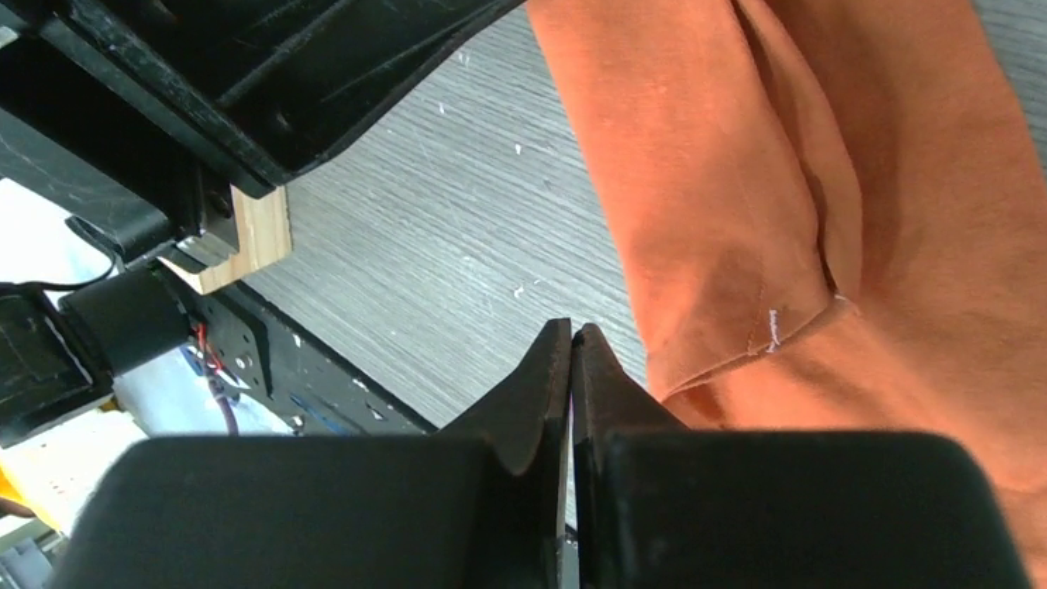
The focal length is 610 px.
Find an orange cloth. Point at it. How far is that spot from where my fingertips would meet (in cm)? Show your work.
Where the fingertips would meet: pixel (569, 332), depth ≈ 14.9 cm
Orange cloth: pixel (798, 120), depth ≈ 12.7 cm
Forward = object depth - fingertip depth = 12.7 - 14.9 = -2.2 cm
Right of the fingertips ≈ 4.8 cm
Down from the fingertips ≈ -4.7 cm
Distance = sqrt(forward^2 + right^2 + down^2) = sqrt((-2.2)^2 + 4.8^2 + (-4.7)^2) = 7.1 cm
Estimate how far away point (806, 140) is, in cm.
12.7
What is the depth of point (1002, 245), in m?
0.121
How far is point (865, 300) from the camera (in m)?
0.140
